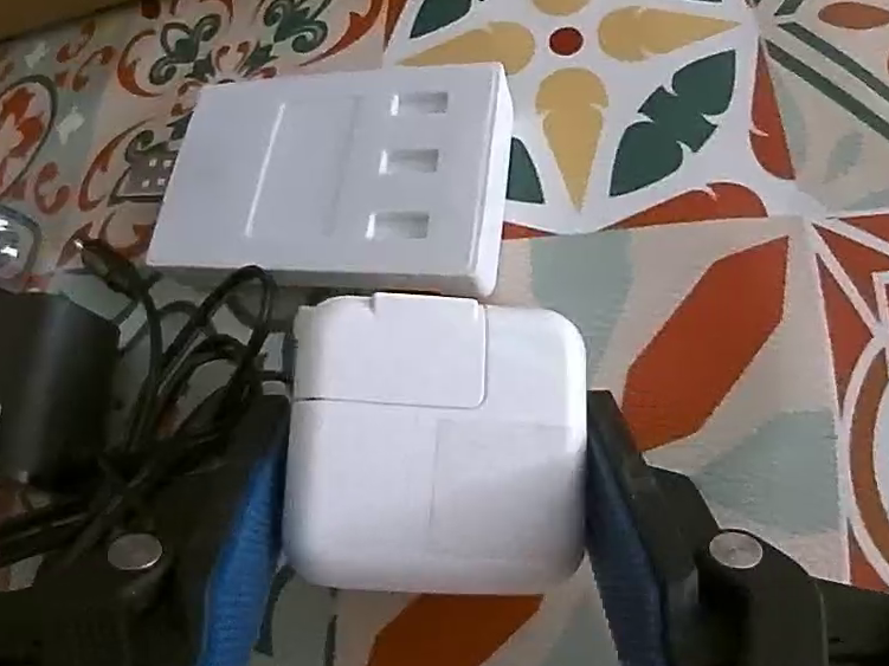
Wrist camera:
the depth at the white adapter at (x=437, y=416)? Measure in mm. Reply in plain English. Depth: 103 millimeters.
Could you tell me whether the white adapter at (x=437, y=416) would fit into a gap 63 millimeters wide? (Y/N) Y
